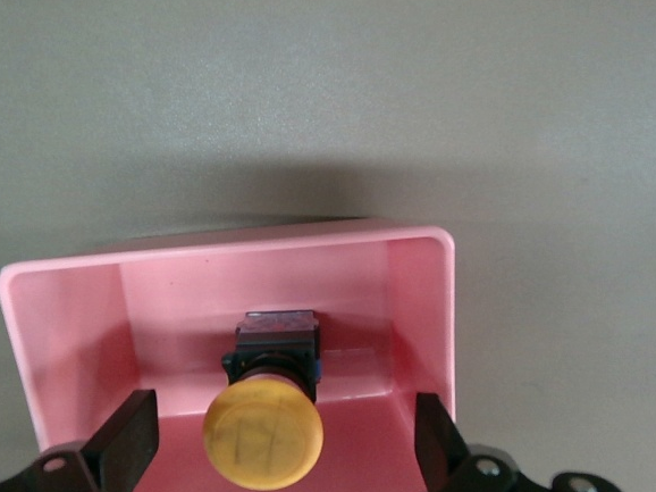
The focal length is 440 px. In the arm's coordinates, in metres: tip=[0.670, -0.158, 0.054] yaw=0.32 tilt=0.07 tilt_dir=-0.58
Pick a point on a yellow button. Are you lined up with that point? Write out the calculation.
Yellow button: at (262, 435)
Going straight down, the gripper lands at: (290, 403)
Error right in the picture ≈ -0.008 m
Error up in the picture ≈ 0.004 m
Picture right, in the arm's axes = (cos(yaw), sin(yaw)) = (cos(0.32), sin(0.32)) = (0.949, 0.315)
Picture up, in the arm's axes = (-sin(yaw), cos(yaw)) = (-0.315, 0.949)
Move = error right × picture right + error up × picture up = -0.008 × (0.949, 0.315) + 0.004 × (-0.315, 0.949) = (-0.009, 0.001) m
New position = tip + move = (0.670, -0.158) + (-0.009, 0.001) = (0.661, -0.157) m
Length of the move = √((-0.009)² + 0.001²) = 0.009 m
Lined up (within 0.02 m)? 0.009 < 0.02, so yes
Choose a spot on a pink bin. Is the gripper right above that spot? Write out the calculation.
Pink bin: at (227, 243)
Going straight down, the gripper lands at: (290, 403)
Error right in the picture ≈ -0.019 m
Error up in the picture ≈ 0.062 m
Picture right, in the arm's axes = (cos(yaw), sin(yaw)) = (cos(0.32), sin(0.32)) = (0.949, 0.315)
Picture up, in the arm's axes = (-sin(yaw), cos(yaw)) = (-0.315, 0.949)
Move = error right × picture right + error up × picture up = -0.019 × (0.949, 0.315) + 0.062 × (-0.315, 0.949) = (-0.038, 0.053) m
New position = tip + move = (0.670, -0.158) + (-0.038, 0.053) = (0.632, -0.105) m
Length of the move = √((-0.038)² + 0.053²) = 0.065 m
Lined up (within 0.02 m)? 0.065 ≥ 0.02, so no
